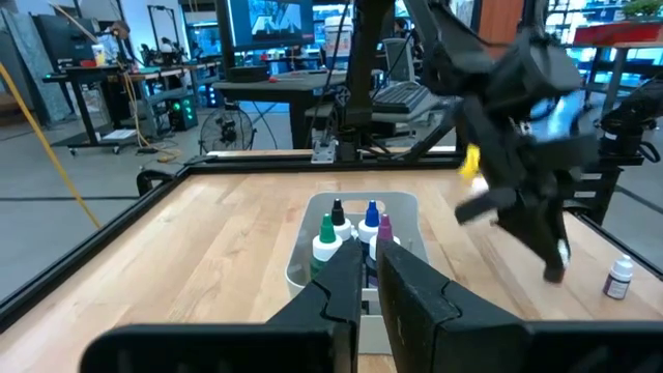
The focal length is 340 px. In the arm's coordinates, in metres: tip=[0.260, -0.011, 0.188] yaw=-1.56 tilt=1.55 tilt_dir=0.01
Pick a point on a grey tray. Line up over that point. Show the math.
Grey tray: at (399, 202)
Going straight down, the gripper lands: below the image
Gap right in the image ≈ 0.070 m
Gap up in the image ≈ 0.304 m
Image right, in the arm's axes = (cos(yaw), sin(yaw)) = (cos(-1.56), sin(-1.56)) = (0.011, -1.000)
Image up, in the arm's axes = (-sin(yaw), cos(yaw)) = (1.000, 0.011)
Move = gap right × image right + gap up × image up = 0.070 × (0.011, -1.000) + 0.304 × (1.000, 0.011) = (0.305, -0.067) m
Goal = tip + move = (0.260, -0.011) + (0.305, -0.067) = (0.565, -0.078) m
Length of the move = √(0.305² + (-0.067)²) = 0.312 m
Already lined up (within 0.02 m)? 0.312 ≥ 0.02, so no
